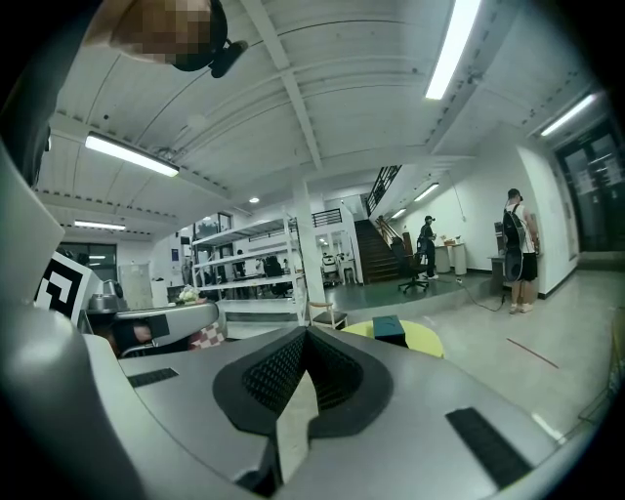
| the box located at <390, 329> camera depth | 0.63 m. |
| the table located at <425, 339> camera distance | 0.56 m. |
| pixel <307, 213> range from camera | 2.29 m. |
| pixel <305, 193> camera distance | 2.29 m. |
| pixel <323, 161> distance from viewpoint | 2.20 m. |
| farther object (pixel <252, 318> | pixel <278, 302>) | Pixel <252, 318>. |
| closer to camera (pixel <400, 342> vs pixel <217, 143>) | Pixel <400, 342>. |
